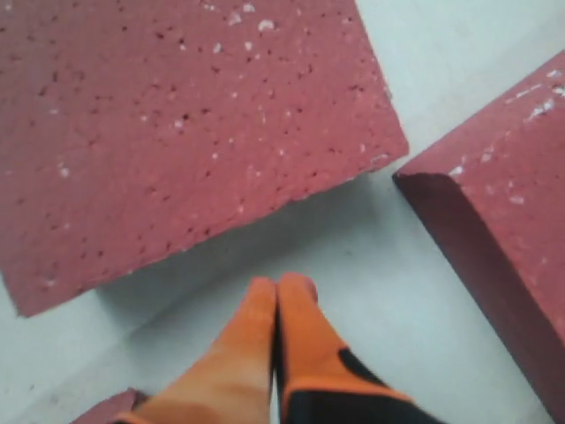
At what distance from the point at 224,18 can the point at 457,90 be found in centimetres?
10.2

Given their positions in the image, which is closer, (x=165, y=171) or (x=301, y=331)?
(x=301, y=331)

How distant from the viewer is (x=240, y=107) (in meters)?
0.12

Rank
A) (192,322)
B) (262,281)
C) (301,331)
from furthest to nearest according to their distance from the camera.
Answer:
(192,322), (262,281), (301,331)

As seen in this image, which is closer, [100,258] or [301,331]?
[301,331]

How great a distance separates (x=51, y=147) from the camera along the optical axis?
11.8 cm

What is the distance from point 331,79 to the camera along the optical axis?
0.408 ft

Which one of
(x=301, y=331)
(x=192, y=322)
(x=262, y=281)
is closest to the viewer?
(x=301, y=331)

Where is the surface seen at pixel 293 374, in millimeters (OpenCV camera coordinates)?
(2, 31, 74)

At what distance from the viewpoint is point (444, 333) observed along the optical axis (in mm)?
177

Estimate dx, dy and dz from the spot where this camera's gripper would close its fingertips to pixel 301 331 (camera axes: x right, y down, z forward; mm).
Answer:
(5, -4, -33)

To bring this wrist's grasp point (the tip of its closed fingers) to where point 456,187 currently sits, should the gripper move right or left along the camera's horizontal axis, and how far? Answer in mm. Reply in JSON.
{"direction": "right", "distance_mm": 52}

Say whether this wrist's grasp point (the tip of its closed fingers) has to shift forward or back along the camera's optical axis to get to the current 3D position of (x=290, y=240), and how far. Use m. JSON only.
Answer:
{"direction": "forward", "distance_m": 0.050}

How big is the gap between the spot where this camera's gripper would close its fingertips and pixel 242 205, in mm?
30

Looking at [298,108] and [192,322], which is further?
[192,322]

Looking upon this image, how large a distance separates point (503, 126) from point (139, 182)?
10.9cm

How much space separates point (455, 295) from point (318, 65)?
0.366ft

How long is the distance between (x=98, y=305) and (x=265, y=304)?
0.303 feet

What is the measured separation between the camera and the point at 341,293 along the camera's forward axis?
0.17 m

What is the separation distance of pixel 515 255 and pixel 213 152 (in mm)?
94

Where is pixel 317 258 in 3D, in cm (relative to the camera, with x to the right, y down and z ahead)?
(1.4, 2.6, 17.1)

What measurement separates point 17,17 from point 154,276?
0.09 meters

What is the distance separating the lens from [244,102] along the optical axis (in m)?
0.12

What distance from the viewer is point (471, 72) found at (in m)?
0.18

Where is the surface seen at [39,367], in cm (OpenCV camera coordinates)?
(-8.9, 6.4, 16.1)

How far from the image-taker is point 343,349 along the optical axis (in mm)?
82

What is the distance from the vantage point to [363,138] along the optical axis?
0.410 feet
